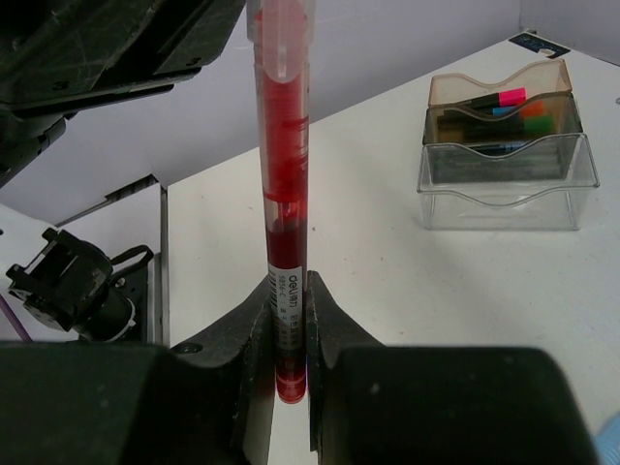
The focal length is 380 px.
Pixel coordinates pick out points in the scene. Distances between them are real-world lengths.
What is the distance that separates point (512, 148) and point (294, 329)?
1.563ft

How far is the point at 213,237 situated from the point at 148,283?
10.7cm

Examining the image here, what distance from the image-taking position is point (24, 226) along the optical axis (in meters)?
0.364

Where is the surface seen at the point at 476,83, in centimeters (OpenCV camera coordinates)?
(23.3, -21.7, 52.9)

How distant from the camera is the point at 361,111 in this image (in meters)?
0.654

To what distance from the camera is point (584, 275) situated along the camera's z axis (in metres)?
0.350

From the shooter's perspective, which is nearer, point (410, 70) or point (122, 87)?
point (122, 87)

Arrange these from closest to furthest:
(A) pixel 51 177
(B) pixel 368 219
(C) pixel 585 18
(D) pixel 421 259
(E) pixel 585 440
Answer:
(E) pixel 585 440 < (D) pixel 421 259 < (B) pixel 368 219 < (C) pixel 585 18 < (A) pixel 51 177

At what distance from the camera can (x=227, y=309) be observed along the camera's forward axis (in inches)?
17.74

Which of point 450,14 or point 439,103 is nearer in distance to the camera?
point 439,103

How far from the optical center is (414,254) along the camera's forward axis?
0.424 meters

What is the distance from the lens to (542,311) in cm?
34.0

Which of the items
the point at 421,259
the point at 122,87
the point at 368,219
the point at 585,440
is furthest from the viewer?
the point at 368,219

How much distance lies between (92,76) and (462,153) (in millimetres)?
419

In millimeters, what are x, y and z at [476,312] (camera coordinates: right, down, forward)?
(157, 70, 358)

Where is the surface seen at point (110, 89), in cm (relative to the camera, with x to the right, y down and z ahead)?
(-5.8, -4.3, 10.8)

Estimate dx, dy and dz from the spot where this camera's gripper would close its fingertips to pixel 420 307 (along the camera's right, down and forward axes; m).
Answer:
(0.117, 0.053, 0.230)

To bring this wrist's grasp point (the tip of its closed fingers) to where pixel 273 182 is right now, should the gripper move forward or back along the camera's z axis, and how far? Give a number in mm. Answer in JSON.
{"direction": "back", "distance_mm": 73}

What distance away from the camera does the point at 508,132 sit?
1.609 feet

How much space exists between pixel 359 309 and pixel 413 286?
6.1 centimetres

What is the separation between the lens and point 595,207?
1.293ft

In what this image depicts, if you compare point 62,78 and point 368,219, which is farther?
point 368,219

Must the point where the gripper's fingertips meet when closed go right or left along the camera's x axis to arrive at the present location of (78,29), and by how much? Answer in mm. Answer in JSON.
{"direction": "left", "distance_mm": 40}

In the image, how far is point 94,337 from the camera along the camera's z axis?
435 millimetres

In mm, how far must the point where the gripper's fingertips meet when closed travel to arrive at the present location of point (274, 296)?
52

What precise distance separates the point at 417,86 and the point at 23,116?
2.156 ft

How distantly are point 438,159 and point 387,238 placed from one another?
0.114 metres
